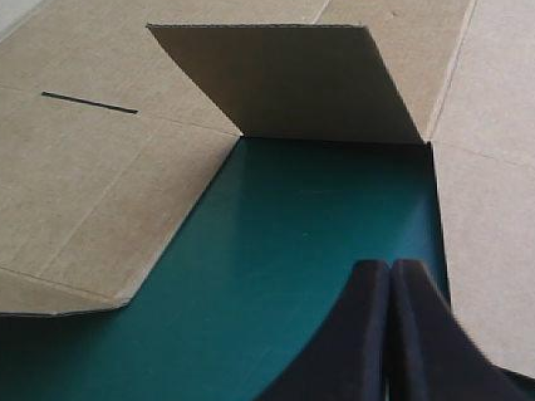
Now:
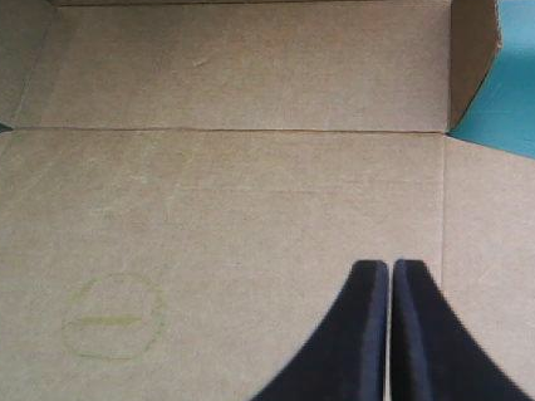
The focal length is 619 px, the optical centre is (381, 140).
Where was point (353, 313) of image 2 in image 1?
on the gripper
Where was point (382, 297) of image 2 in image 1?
on the gripper
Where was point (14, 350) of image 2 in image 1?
out of view
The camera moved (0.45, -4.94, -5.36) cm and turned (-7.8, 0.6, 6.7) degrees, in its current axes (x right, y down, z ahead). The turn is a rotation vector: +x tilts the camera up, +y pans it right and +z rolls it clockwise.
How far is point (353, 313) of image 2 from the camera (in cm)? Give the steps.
In image 1: it moves with the camera, so can't triangulate
Depth ≈ 9.5 cm
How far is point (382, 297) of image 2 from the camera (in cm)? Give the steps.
In image 1: it moves with the camera, so can't triangulate
Depth ≈ 10.1 cm
